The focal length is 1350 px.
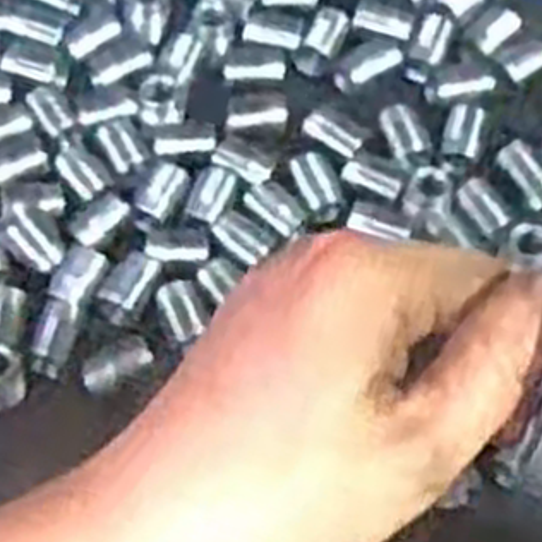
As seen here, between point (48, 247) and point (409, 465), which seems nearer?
point (409, 465)

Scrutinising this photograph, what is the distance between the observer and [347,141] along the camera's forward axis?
0.520 metres

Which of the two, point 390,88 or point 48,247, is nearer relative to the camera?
point 48,247

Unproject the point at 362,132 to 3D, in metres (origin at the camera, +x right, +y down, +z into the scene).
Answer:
(0.035, -0.053, 0.522)

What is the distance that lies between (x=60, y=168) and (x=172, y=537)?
0.814 ft

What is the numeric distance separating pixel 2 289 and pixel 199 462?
214mm

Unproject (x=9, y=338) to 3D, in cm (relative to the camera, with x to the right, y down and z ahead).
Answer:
(-9.1, 2.4, 46.5)

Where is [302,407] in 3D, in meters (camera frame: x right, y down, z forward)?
(0.006, 0.028, 0.280)

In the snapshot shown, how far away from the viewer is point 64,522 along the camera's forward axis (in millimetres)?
293

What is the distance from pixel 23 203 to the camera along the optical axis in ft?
1.605

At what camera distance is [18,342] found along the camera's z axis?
1.527 ft

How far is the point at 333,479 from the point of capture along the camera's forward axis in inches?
10.89

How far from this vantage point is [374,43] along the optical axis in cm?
54.5

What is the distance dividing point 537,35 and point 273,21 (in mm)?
107

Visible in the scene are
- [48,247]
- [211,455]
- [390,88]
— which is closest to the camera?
[211,455]

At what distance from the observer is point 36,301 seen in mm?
473

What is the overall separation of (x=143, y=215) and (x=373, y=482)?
237 millimetres

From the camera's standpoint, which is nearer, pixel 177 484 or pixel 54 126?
pixel 177 484

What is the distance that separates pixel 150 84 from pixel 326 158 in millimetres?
75

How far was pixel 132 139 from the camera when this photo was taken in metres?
0.513

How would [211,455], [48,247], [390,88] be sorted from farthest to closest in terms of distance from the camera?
[390,88], [48,247], [211,455]

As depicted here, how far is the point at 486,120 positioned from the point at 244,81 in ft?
0.310

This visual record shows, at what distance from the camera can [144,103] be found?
0.522 m
